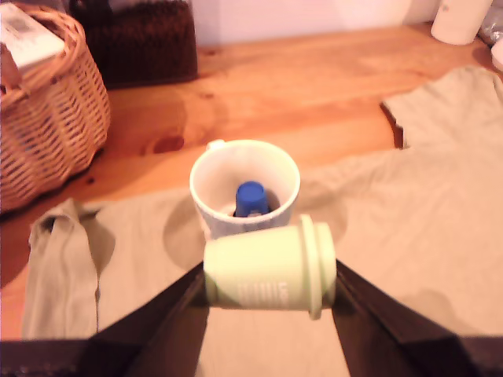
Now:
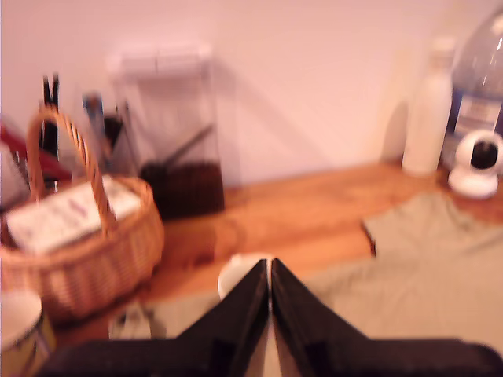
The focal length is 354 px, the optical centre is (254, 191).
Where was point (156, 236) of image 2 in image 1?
[95, 106]
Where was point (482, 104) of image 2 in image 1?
out of view
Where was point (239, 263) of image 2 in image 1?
[219, 152]
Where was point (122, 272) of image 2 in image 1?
[42, 156]
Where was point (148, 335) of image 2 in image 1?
[86, 252]
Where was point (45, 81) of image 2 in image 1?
out of view
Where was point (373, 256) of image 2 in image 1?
[399, 147]
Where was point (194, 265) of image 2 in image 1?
[155, 152]
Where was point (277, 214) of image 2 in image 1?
[269, 88]
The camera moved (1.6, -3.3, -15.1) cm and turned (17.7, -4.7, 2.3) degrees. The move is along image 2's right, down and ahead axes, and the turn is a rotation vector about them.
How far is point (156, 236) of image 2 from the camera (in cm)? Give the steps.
Same point in image 1: (95, 106)
Lens distortion: small
With the camera's turn undone = (95, 106) rotated by (-17.7, 4.7, -2.3) degrees = (131, 223)
Disparity in x = 131 - 156 = -25 px
Pixels from centre = 131 - 254 = -123 px
Depth = (focal length * move right - pixels from centre * move ahead) / disparity = (354 * 1.6 - (-123) * (-15.1)) / (-25) = (566.4 - 1857.3) / (-25) = -1290.9 / (-25) = 51.6 cm
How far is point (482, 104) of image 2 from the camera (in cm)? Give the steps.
Same point in image 1: out of view, so can't triangulate
Estimated depth ~ 65.0 cm
